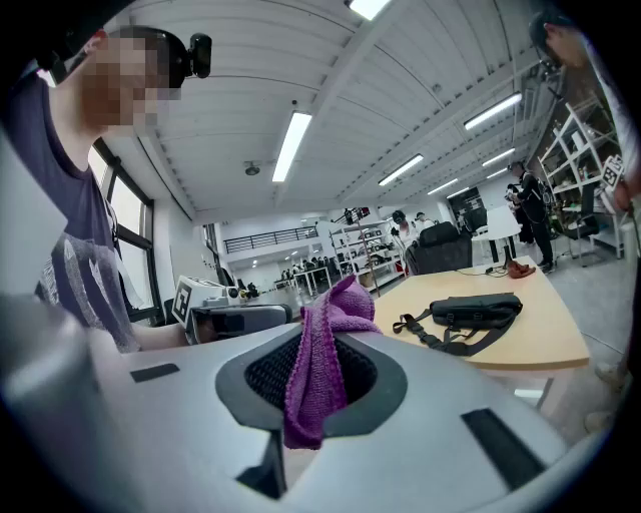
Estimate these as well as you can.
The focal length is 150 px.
Operator: Which is nearer in depth, the cloth near (x=318, y=366) or the spot at (x=349, y=139)?
(A) the spot at (x=349, y=139)
(B) the cloth near (x=318, y=366)
Robot: (B)
Operator: Tell me the distance between the camera and the spot at (x=289, y=263).
(A) 13.4 m
(B) 4.5 m
(C) 7.8 m
(D) 23.2 m
Robot: (B)
Operator: Which is nearer to us in this shot, the spot at (x=393, y=207) or the spot at (x=243, y=187)?
(A) the spot at (x=393, y=207)
(B) the spot at (x=243, y=187)
Robot: (B)
Operator: Work out how far the spot at (x=354, y=136) is from the camera's viewpoint.
(A) 2.1 m
(B) 0.2 m
(C) 0.5 m
(D) 1.0 m
Robot: (A)
